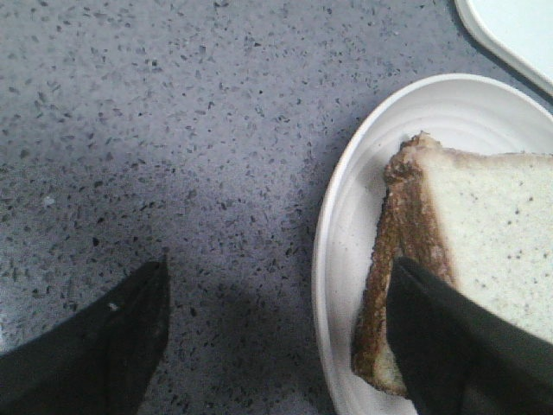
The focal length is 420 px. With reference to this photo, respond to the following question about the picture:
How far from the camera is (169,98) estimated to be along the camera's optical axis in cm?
16.1

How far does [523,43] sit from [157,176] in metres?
0.251

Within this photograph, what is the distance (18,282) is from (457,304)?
12.2 centimetres

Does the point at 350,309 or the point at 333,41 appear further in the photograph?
the point at 333,41

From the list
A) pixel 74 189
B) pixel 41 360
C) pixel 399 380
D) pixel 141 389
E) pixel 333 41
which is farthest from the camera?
pixel 333 41

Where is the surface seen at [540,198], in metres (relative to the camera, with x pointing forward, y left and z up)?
(0.175, -0.108, -0.004)

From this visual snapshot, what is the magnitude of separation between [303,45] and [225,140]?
62 millimetres

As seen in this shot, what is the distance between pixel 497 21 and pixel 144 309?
272mm

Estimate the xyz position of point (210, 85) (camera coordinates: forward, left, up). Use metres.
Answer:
(0.169, 0.027, 0.041)

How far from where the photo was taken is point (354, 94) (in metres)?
0.201

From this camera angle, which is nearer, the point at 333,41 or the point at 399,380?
the point at 399,380

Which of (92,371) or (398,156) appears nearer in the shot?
(92,371)

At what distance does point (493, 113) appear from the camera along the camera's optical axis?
0.218 metres

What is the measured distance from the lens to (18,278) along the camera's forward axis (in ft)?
0.423

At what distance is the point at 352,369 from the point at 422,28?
0.579ft

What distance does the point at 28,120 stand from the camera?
0.454 ft

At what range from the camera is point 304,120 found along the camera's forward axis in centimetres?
18.5

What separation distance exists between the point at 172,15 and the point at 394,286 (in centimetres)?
13.2

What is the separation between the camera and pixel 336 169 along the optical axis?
156mm

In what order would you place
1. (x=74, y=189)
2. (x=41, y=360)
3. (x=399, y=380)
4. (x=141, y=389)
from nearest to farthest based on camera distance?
(x=41, y=360), (x=141, y=389), (x=74, y=189), (x=399, y=380)

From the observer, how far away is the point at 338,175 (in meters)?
0.155

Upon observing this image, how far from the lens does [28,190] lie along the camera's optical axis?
135 mm

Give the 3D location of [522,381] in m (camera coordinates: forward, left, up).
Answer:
(0.064, -0.037, -0.029)
